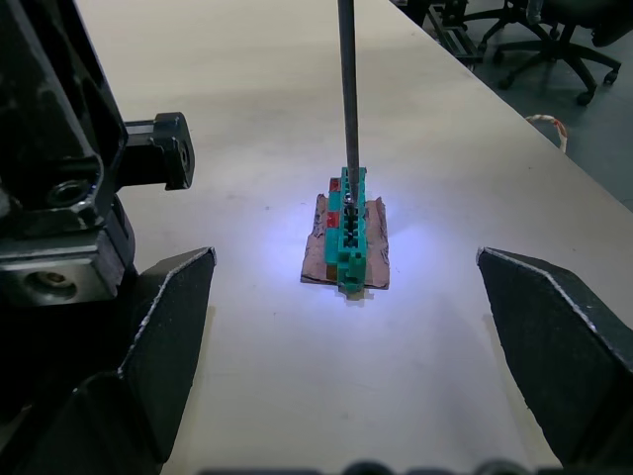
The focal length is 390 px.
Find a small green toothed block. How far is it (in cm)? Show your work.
Pixel: (346, 237)
Opposite edges: (326, 230), (365, 230)
Size in the image = 365 − 326 = 39 px
Real size ≈ 1.3 cm
Distance from the camera = focal length × real size / size in the image = 390 × 1.3 / 39 = 13.0 cm
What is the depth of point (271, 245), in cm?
13.9
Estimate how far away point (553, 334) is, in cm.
7.1
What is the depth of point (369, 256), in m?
0.133
